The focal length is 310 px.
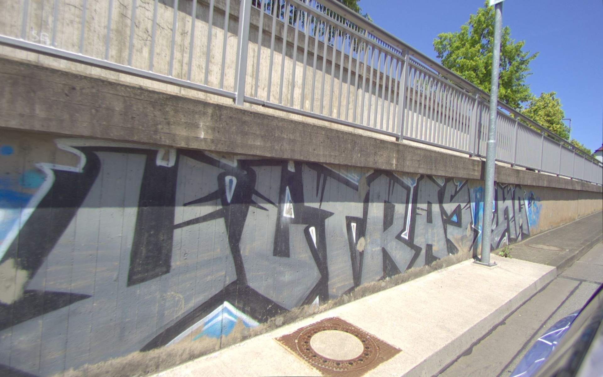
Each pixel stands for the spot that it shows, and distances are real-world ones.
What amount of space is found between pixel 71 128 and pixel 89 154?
19 cm

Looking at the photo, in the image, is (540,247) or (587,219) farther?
(587,219)

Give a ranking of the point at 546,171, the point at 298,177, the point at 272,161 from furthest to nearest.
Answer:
the point at 546,171
the point at 298,177
the point at 272,161

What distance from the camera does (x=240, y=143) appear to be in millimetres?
2405

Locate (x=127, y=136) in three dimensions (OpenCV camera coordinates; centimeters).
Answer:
(-104, -28, 190)

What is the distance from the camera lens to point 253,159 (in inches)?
103

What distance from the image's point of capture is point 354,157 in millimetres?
3285

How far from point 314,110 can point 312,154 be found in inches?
19.2

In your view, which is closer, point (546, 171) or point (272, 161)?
point (272, 161)

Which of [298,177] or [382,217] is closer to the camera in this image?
[298,177]

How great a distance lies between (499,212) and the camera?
642 cm

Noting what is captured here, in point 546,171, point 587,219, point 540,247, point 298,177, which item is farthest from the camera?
point 587,219

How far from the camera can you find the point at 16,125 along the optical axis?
5.17ft

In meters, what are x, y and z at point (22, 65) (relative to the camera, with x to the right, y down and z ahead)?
(-1.40, -0.58, 1.58)

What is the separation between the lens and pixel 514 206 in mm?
7109

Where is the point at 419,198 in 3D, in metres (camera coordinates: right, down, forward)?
(1.72, 0.19, 4.38)

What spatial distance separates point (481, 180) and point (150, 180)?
5.79m

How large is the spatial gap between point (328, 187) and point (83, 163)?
6.84 feet

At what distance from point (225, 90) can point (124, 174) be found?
97 centimetres

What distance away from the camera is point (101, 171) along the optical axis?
6.30 ft

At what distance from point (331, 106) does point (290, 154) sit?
0.85 m

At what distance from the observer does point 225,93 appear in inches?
98.2

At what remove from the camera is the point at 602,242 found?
8.18m
